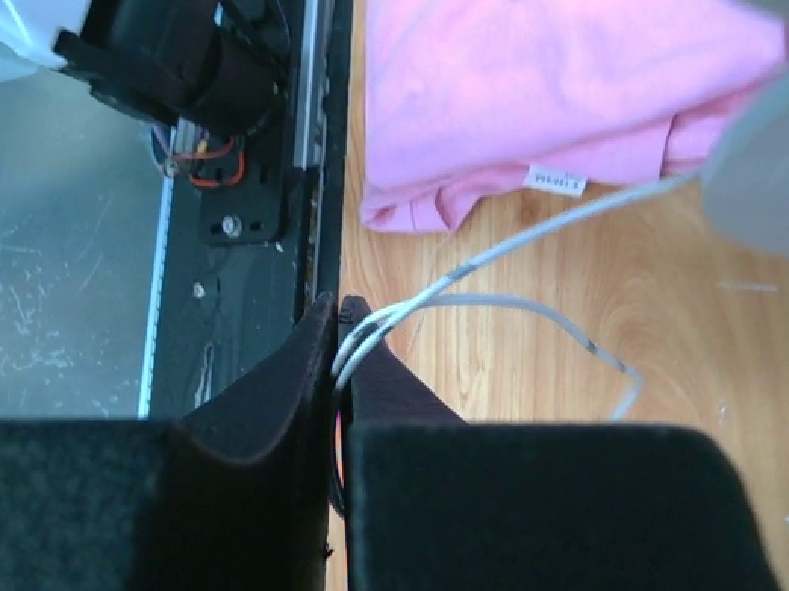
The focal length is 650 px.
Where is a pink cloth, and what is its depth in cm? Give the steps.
Pixel: (565, 55)
Endpoints: (368, 51), (782, 27)
Span in the image = √((782 − 368)² + (51 − 27)²) = 415 px
Actual span ≈ 21.2 cm
Distance from the camera = focal length × actual span / span in the image = 650 × 21.2 / 415 = 33.2 cm
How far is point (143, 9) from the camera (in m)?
0.322
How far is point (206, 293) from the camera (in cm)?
43.8
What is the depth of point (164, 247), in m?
0.470
